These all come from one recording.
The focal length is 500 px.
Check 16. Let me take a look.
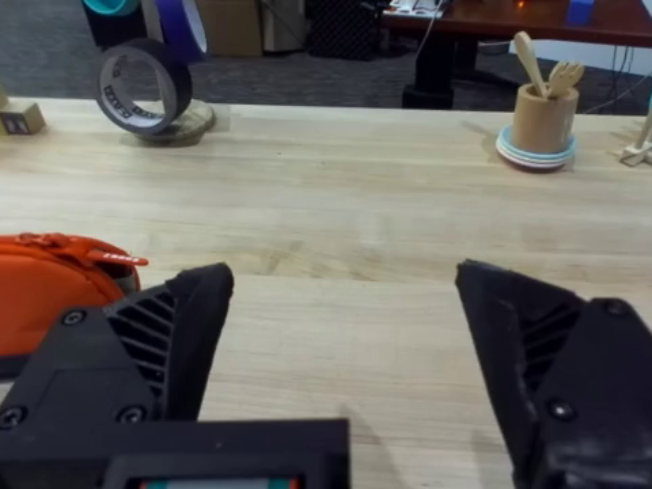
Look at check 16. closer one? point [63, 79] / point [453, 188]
Point [453, 188].
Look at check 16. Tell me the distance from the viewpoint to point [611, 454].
3.8 inches.
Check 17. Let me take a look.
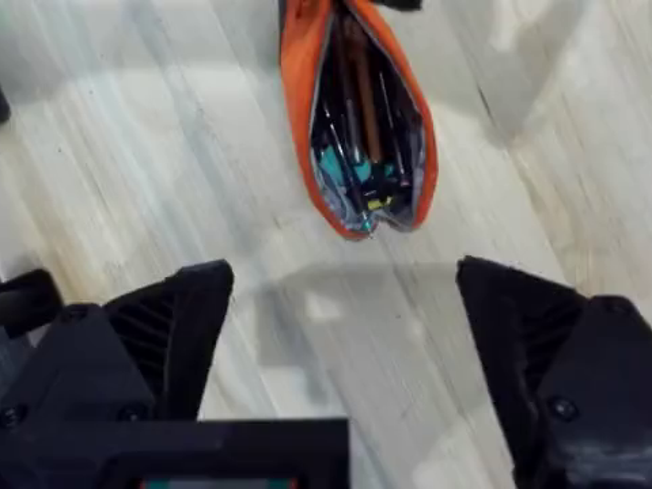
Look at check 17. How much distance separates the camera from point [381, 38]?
12.9 inches.
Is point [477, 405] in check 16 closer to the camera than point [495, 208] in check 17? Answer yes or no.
Yes.
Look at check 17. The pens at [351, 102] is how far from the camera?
15.5 inches.
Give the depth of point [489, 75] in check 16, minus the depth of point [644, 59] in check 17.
92.2 inches.
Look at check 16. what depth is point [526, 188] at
19.4 inches.
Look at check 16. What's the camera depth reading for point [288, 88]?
109.8 inches.
